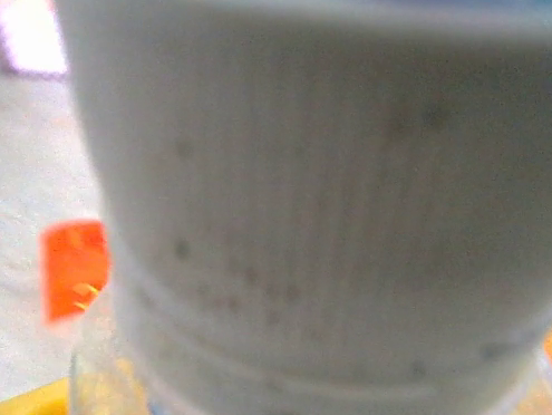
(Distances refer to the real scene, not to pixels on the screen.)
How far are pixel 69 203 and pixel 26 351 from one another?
0.14 meters

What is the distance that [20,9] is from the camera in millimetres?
448

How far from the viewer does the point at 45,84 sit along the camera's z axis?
0.51 metres

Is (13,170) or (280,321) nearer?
(280,321)

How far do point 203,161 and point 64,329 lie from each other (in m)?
0.31

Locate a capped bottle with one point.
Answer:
(359, 196)

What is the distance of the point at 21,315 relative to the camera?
14.46 inches

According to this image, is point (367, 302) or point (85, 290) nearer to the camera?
point (367, 302)

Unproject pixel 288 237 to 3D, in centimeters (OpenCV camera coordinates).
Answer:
(0.3, 0.8, 11.3)

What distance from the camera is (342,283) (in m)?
0.11

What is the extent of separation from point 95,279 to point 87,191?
137 millimetres

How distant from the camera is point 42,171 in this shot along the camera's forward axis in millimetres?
444

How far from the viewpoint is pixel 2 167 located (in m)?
0.44

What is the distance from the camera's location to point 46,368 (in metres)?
0.35

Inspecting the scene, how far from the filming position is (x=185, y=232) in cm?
12.7

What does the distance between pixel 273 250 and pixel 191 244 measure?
2.6 cm

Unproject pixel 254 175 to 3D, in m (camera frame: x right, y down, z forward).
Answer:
(-0.006, -0.008, 0.118)

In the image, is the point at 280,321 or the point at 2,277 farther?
the point at 2,277
